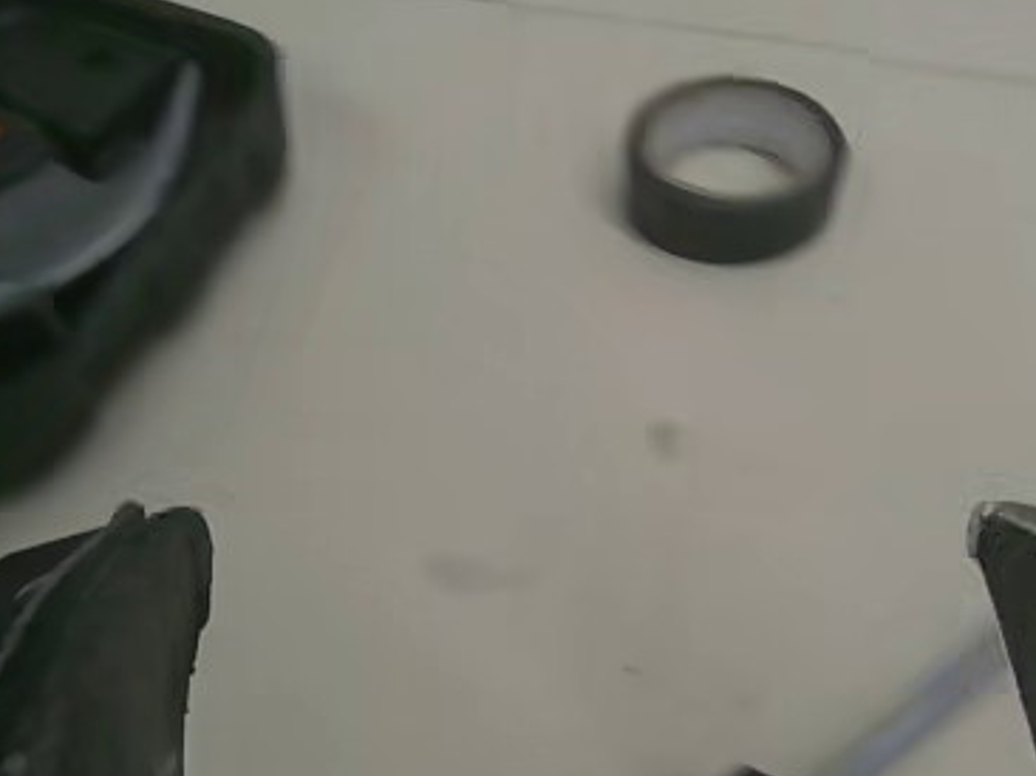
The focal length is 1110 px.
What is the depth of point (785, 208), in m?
0.260
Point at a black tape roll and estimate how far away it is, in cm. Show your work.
Position in the image: (768, 120)
Edges: (626, 169), (842, 169)
Span in the image = 842 − 626 = 216 px
True span ≈ 5.2 cm
Distance from the camera = focal length × true span / span in the image = 1110 × 5.2 / 216 = 26.7 cm
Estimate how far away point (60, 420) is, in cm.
22.7
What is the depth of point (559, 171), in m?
0.289
